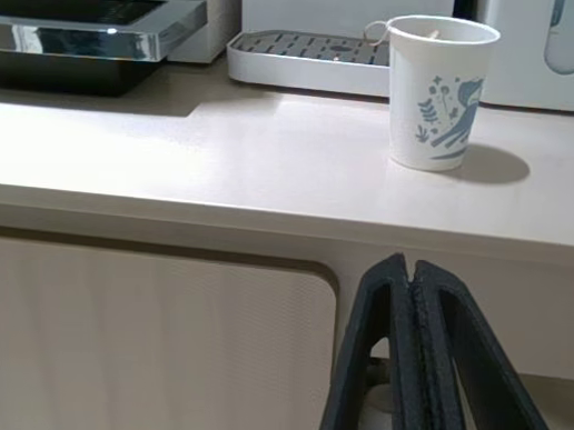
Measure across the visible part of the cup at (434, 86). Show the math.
Physical size ≈ 10.8 cm
Opposite edges: (434, 16), (434, 169)
Apparent size = 169 - 16 = 153 px
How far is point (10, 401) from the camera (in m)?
0.540
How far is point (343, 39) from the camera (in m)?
0.671
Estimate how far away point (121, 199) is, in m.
0.444
